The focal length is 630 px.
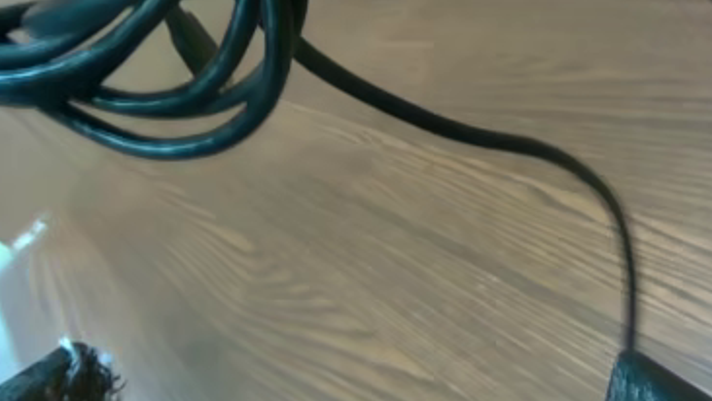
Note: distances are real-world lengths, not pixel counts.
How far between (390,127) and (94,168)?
54.6 cm

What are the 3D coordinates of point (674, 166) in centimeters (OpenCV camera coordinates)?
(21.5, -2.3, 42.1)

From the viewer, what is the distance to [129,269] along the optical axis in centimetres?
72.7

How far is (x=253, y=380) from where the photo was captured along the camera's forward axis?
517 millimetres

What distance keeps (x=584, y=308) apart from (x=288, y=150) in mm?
386

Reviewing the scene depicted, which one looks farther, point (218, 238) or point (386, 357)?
point (218, 238)

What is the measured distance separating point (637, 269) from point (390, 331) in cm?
17.7

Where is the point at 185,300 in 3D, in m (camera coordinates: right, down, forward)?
(-0.167, 0.097, 0.631)

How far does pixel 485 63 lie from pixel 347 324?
281 mm

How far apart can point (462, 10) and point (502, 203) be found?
0.283 metres

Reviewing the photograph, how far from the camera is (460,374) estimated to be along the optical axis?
421 mm

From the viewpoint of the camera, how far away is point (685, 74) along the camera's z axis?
0.461 metres

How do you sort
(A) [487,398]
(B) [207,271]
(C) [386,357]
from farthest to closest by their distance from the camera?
(B) [207,271] → (C) [386,357] → (A) [487,398]

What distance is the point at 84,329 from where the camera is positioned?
701 millimetres

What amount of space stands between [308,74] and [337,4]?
0.141m

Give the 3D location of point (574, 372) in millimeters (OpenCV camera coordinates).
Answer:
(130, 101, 380)

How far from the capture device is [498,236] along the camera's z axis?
47.0 centimetres

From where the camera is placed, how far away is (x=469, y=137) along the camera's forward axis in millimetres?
545

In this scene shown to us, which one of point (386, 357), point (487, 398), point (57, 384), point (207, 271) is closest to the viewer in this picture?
point (57, 384)

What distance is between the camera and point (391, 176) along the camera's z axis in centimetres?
57.4

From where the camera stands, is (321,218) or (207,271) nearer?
(321,218)

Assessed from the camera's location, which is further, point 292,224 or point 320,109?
point 320,109

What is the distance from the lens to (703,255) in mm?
377
